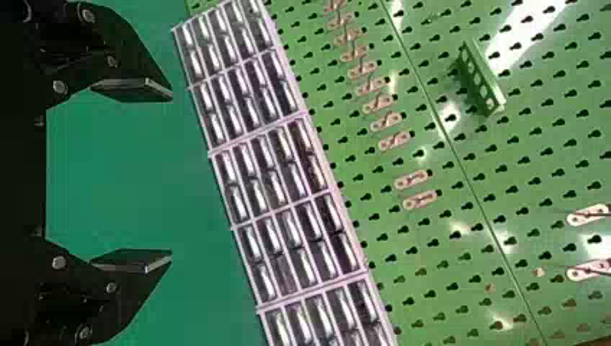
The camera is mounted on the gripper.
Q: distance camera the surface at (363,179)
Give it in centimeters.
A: 74.0 centimeters.
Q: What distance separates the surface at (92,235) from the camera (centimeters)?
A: 31.7 centimeters.
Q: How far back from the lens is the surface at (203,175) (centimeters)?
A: 60.4 centimeters.
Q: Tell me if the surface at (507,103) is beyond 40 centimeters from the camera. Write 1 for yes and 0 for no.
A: 1
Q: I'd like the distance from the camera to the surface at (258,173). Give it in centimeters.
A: 62.8 centimeters.
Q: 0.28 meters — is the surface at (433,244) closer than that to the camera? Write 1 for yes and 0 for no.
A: 0
